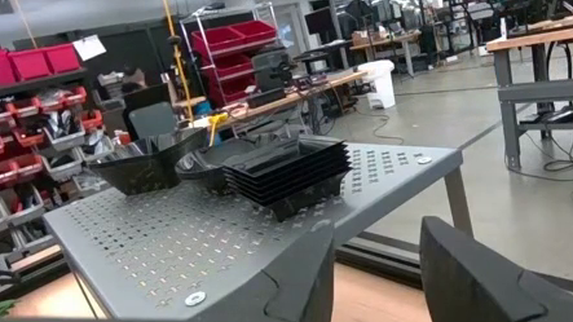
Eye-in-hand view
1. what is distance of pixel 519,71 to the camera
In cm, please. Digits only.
264.9
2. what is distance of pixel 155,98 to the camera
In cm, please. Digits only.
236.1
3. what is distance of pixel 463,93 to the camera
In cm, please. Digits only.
473.5
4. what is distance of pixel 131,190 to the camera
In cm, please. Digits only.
40.7
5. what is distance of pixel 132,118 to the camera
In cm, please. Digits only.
228.4
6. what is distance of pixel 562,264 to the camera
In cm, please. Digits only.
157.1
